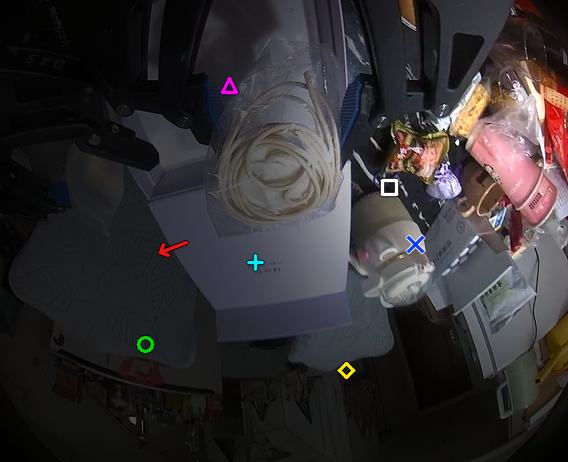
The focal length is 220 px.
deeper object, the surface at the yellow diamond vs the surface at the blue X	the surface at the yellow diamond
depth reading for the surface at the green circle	320 millimetres
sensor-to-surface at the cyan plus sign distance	274 millimetres
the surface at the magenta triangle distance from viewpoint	186 millimetres
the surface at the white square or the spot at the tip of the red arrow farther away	the spot at the tip of the red arrow
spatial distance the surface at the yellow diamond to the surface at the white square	1918 millimetres
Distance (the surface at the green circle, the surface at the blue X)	501 millimetres
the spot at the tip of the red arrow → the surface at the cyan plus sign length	250 millimetres
